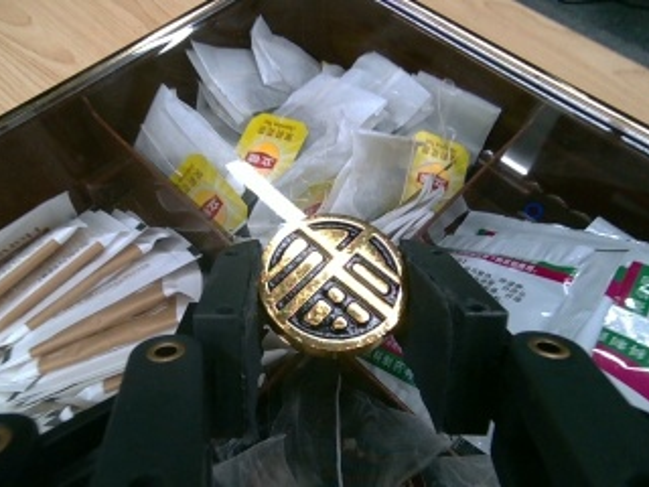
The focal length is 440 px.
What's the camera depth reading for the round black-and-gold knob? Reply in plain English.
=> Looking through the camera, the round black-and-gold knob is about 9.2 cm away.
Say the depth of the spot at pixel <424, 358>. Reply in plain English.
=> The camera's distance to the spot at pixel <424, 358> comes out to 8.5 cm.
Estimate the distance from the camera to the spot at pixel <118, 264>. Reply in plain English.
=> The photo places the spot at pixel <118, 264> at a depth of 14.9 cm.
